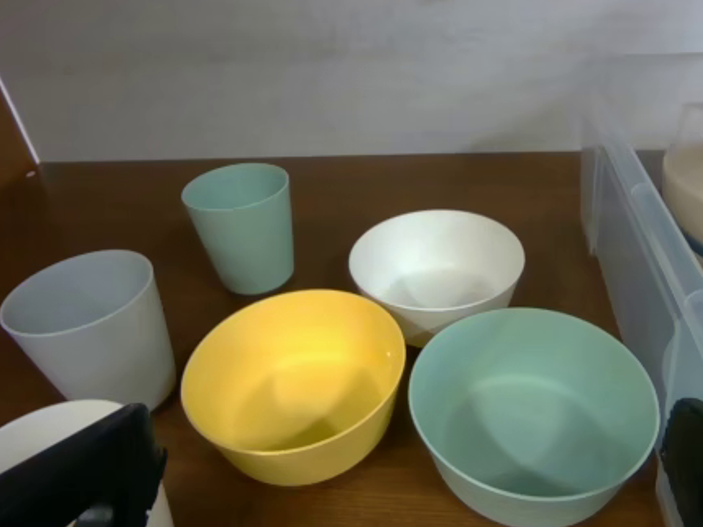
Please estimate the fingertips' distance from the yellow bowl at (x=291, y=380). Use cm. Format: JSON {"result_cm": 23.1}
